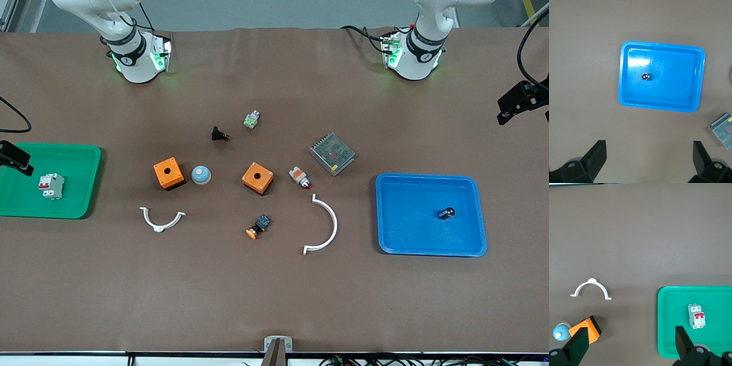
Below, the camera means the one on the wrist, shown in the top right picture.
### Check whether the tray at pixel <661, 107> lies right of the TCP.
Yes

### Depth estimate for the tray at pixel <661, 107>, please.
The camera is 61.1 centimetres from the tray at pixel <661, 107>.

